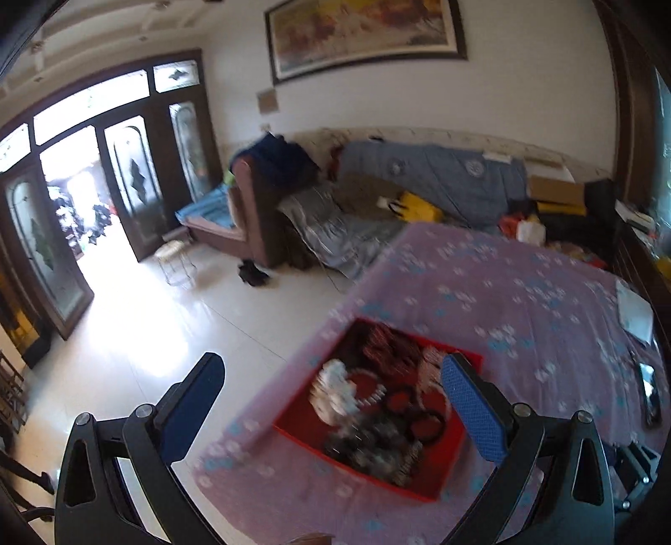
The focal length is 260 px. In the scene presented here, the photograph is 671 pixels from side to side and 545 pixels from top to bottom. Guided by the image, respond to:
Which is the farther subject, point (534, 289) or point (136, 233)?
point (136, 233)

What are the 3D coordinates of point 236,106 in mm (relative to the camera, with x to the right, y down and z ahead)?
(-1239, -2199, 2559)

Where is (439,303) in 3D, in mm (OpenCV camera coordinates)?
(215, 48, 496)

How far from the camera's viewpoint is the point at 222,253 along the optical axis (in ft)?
8.054

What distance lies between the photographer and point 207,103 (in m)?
2.703

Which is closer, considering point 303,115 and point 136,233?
point 303,115

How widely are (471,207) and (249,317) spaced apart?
164.5 centimetres

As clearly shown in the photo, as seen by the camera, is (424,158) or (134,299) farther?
(134,299)

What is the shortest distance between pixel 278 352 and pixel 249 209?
103.3 cm

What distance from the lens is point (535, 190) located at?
99.6 centimetres

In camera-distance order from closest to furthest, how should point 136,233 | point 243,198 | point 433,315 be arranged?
point 433,315 → point 243,198 → point 136,233

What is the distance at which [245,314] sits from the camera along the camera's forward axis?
1698 mm

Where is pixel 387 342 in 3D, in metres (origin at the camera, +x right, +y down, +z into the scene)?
(0.080, 0.092, 0.370)

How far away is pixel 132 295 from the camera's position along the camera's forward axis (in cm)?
203.5

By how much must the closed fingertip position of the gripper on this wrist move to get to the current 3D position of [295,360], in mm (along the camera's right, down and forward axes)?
(-66, 101, 288)

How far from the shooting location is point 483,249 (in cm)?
63.8

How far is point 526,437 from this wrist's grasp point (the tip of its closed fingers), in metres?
0.100

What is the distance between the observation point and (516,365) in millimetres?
347

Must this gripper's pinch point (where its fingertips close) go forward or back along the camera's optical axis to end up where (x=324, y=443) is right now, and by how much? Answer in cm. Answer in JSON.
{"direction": "forward", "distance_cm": 13.4}

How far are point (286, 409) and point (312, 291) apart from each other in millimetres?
1493

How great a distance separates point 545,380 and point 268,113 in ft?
10.241

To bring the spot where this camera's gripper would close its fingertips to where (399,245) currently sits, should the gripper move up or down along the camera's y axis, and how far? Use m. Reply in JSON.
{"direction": "up", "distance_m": 0.129}

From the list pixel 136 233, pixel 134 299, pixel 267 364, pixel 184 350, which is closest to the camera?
pixel 267 364

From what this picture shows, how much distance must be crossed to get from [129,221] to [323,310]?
9.089ft

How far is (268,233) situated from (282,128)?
1.414m

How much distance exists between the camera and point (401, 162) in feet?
5.517

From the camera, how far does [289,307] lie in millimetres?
1710
